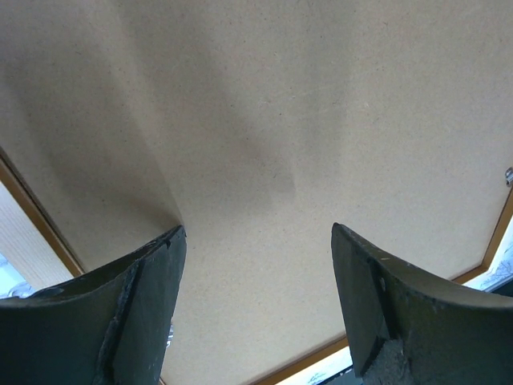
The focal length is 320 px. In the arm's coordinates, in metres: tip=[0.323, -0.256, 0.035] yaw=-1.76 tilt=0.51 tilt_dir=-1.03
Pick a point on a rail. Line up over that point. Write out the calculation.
Rail: pixel (32, 213)
Going straight down, the gripper lands at: (239, 207)
Offset right in the picture ≈ -0.089 m
Offset up in the picture ≈ 0.022 m
Picture right, in the arm's axes = (cos(yaw), sin(yaw)) = (cos(-1.76), sin(-1.76)) = (-0.188, -0.982)
Picture up, in the arm's axes = (-sin(yaw), cos(yaw)) = (0.982, -0.188)
Move = offset right · picture right + offset up · picture up = -0.089 · (-0.188, -0.982) + 0.022 · (0.982, -0.188) = (0.038, 0.083) m
New position = tip + move = (0.323, -0.256) + (0.038, 0.083) = (0.361, -0.173) m
Length of the move = √(0.038² + 0.083²) = 0.091 m
Already lined up (within 0.02 m)? 0.091 ≥ 0.02, so no
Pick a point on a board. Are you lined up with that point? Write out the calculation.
Board: pixel (281, 119)
Going straight down, the gripper lands at: (239, 207)
Offset right in the picture ≈ 0.024 m
Offset up in the picture ≈ 0.045 m
Picture right, in the arm's axes = (cos(yaw), sin(yaw)) = (cos(-1.76), sin(-1.76)) = (-0.188, -0.982)
Picture up, in the arm's axes = (-sin(yaw), cos(yaw)) = (0.982, -0.188)
Move = offset right · picture right + offset up · picture up = 0.024 · (-0.188, -0.982) + 0.045 · (0.982, -0.188) = (0.040, -0.032) m
New position = tip + move = (0.323, -0.256) + (0.040, -0.032) = (0.363, -0.288) m
Length of the move = √(0.040² + (-0.032)²) = 0.051 m
Lined up (within 0.02 m)? 0.051 ≥ 0.02, so no
